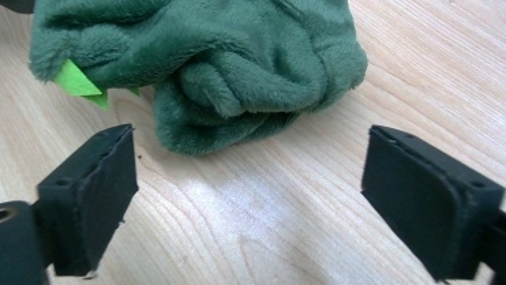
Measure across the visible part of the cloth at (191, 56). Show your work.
Real size: about 14.1 cm
Edges: (29, 56), (366, 56)
Size in the image = 366 - 29 = 337 px
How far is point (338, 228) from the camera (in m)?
0.133
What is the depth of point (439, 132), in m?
0.156
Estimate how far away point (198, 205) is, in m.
0.137
